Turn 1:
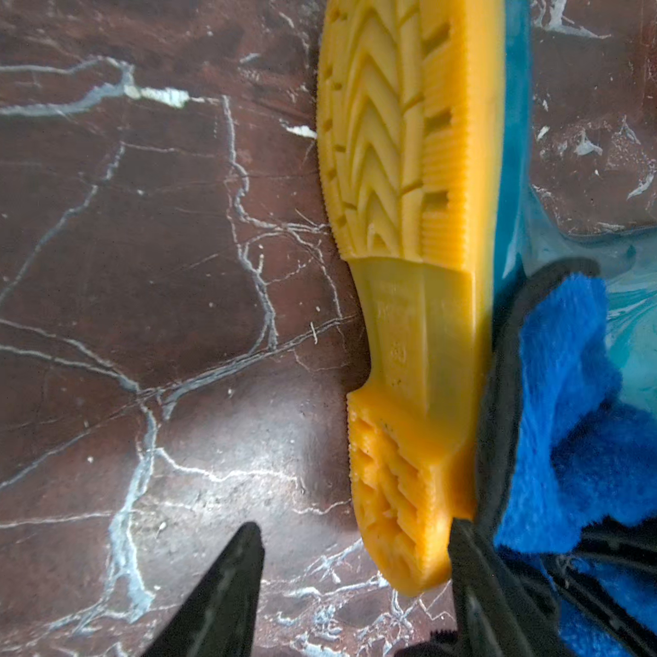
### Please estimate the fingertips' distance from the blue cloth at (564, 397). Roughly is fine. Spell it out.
seven centimetres

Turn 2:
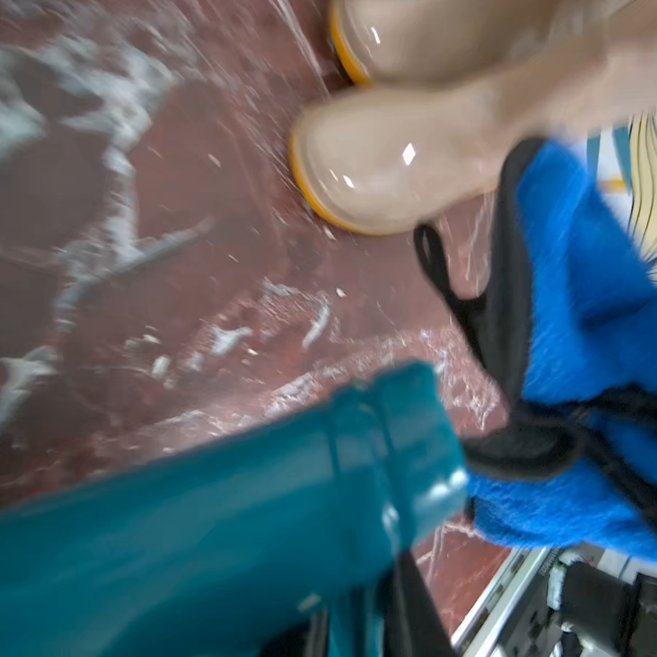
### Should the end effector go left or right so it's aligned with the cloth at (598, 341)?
right

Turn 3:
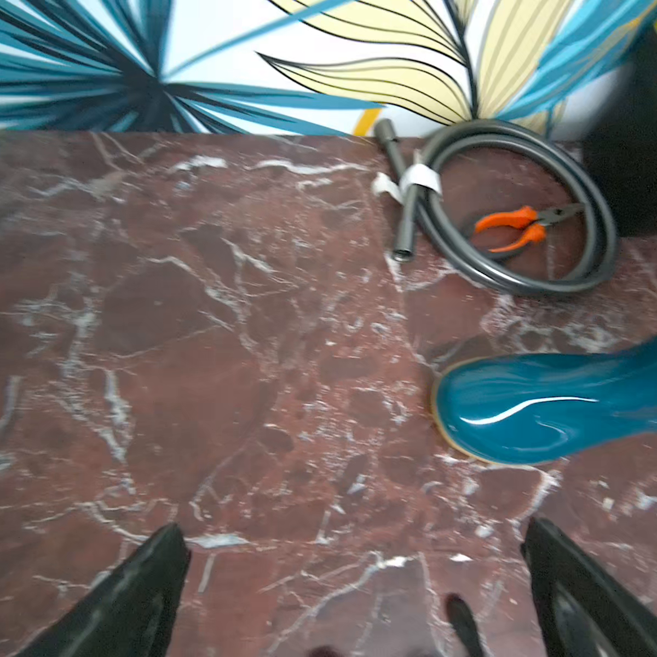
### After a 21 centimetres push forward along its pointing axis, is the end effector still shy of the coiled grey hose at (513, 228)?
yes

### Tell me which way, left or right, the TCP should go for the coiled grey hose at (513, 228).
right

